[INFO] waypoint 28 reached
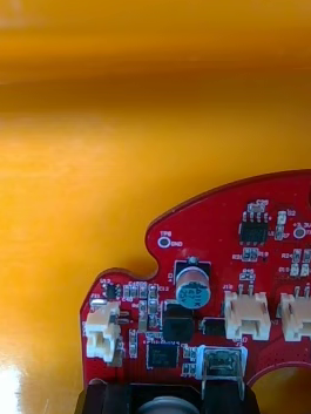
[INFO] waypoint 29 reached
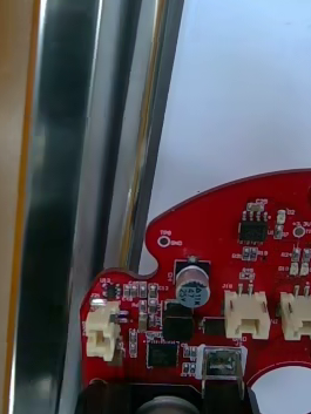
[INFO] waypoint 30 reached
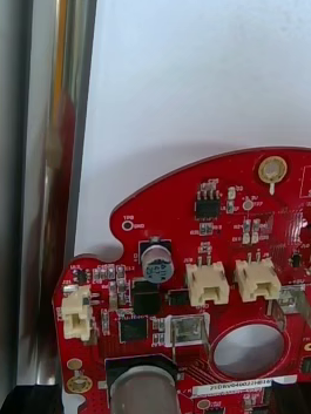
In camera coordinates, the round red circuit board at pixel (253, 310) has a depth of 109 mm.
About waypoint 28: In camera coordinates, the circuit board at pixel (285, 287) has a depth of 96 mm.
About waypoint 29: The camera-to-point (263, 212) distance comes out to 94 mm.
